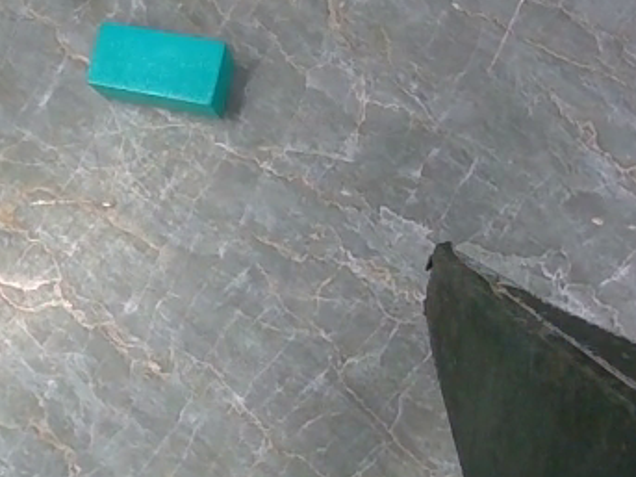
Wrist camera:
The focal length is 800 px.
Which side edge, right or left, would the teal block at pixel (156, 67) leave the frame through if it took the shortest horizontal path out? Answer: left
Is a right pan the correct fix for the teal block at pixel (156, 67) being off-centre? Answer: no
